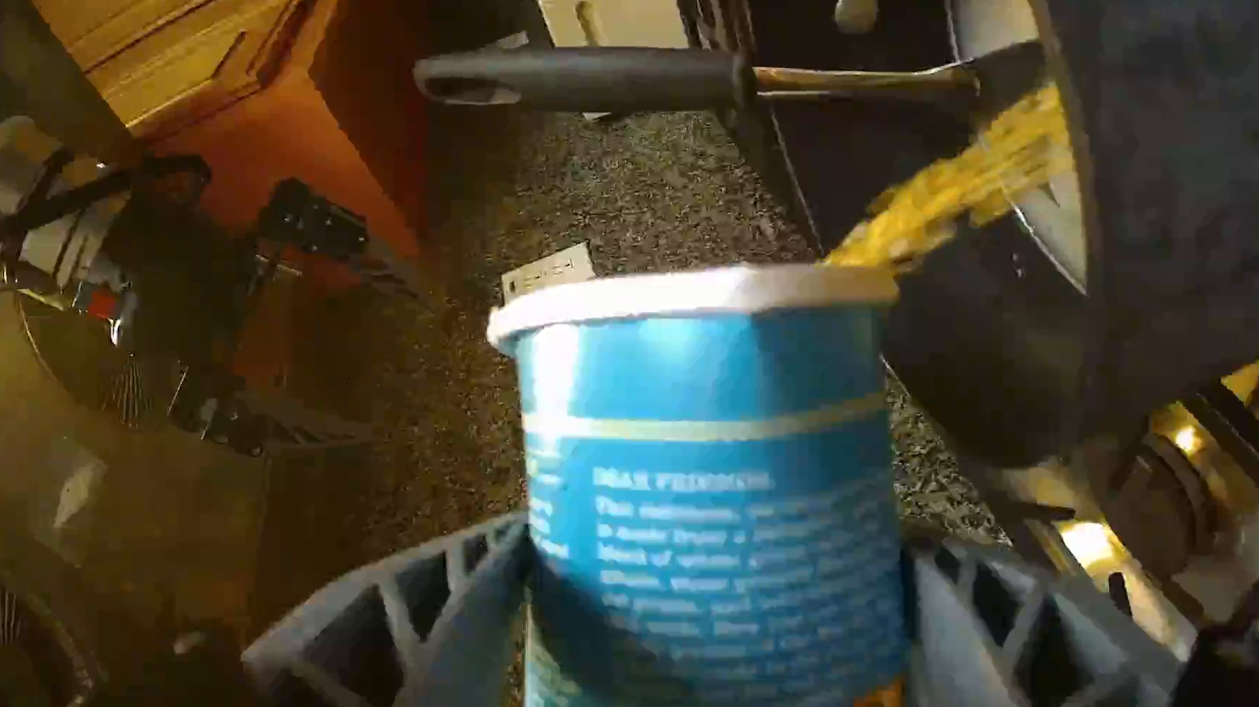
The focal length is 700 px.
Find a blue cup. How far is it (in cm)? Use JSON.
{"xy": [719, 698], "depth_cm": 8.5}
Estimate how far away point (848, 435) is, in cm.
9.3
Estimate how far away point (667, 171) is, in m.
0.925
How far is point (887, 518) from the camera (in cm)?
9.9
